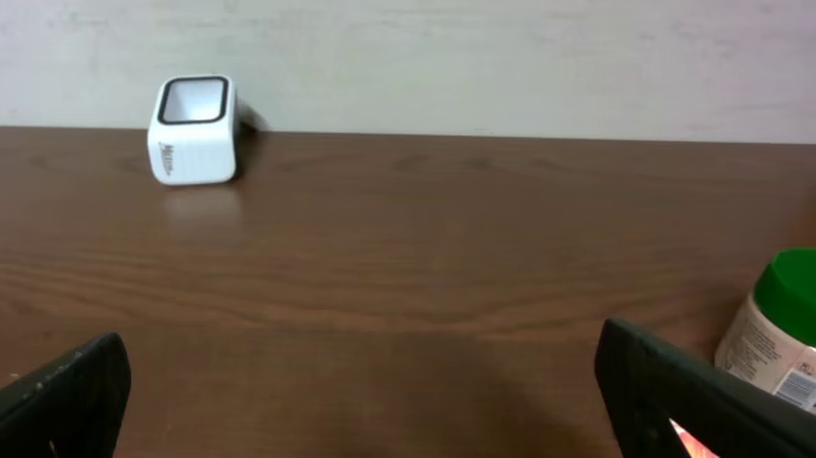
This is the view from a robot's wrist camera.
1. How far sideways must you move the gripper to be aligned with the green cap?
Close to 226 millimeters right.
